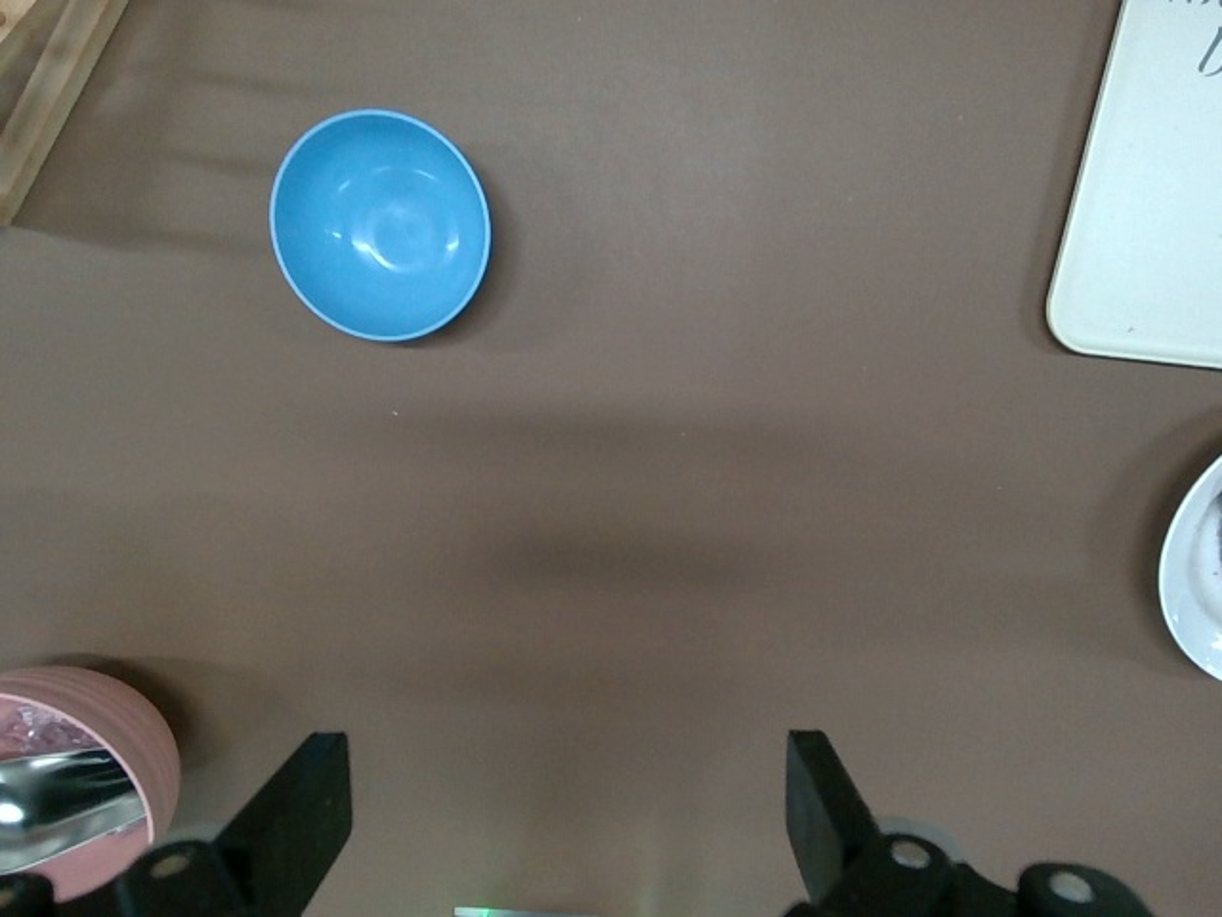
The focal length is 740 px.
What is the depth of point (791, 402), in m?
0.52
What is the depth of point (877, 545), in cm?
54.6
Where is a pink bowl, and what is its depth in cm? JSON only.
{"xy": [96, 702], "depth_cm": 51.6}
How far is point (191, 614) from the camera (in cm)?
56.8
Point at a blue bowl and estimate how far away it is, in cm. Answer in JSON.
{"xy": [379, 209], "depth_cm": 47.7}
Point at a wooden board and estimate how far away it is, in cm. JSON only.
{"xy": [65, 62], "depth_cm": 45.7}
